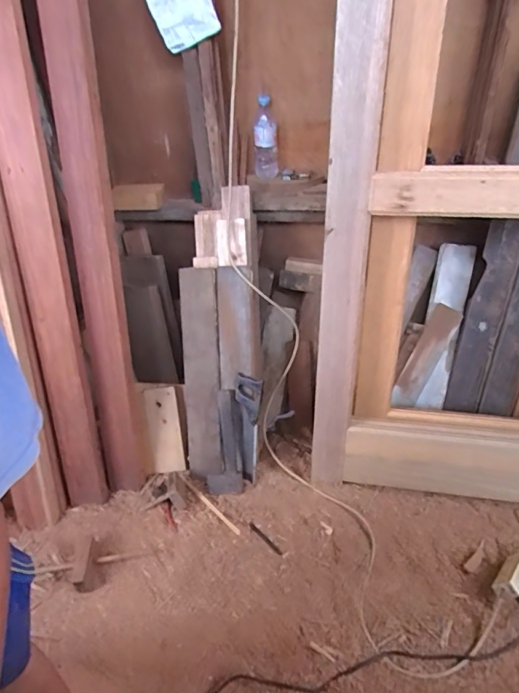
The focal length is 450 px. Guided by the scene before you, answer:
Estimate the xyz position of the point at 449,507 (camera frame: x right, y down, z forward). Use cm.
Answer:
(55.4, 46.8, 131.9)

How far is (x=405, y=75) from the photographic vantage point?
96.8 centimetres

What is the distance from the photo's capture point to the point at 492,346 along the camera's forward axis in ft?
4.598

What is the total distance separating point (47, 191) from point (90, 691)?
1.205 metres

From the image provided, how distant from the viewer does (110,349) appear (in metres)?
1.342

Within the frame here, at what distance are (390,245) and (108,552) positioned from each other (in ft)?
3.730

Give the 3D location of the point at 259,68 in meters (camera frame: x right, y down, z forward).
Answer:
(0.001, -0.828, 1.351)

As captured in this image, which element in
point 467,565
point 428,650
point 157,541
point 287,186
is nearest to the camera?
point 428,650

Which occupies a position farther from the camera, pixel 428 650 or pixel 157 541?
pixel 157 541

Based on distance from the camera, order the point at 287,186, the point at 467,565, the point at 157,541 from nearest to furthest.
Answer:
the point at 467,565
the point at 157,541
the point at 287,186

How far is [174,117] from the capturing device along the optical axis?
1402 mm

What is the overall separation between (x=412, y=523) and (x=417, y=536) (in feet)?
0.128

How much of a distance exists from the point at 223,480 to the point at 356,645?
1.826 ft

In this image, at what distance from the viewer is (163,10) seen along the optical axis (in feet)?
3.911

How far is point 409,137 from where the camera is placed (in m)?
1.036

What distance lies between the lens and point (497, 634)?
105.0 centimetres

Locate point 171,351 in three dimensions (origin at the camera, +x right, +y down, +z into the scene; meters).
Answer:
(-0.312, 0.019, 1.614)

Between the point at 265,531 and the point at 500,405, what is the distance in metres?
0.806

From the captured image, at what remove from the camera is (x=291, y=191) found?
4.699 feet

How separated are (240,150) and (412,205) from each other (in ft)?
2.283

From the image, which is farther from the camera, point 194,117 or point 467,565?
point 194,117

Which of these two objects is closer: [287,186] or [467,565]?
[467,565]

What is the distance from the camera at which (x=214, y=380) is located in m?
1.404
